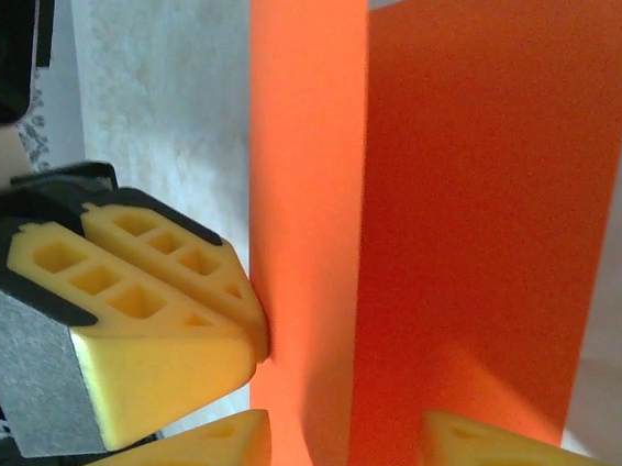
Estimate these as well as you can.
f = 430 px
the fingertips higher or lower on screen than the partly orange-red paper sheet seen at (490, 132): Lower.
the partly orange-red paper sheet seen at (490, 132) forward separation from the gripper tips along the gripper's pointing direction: 0.031 meters.
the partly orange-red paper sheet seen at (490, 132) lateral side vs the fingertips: Right.
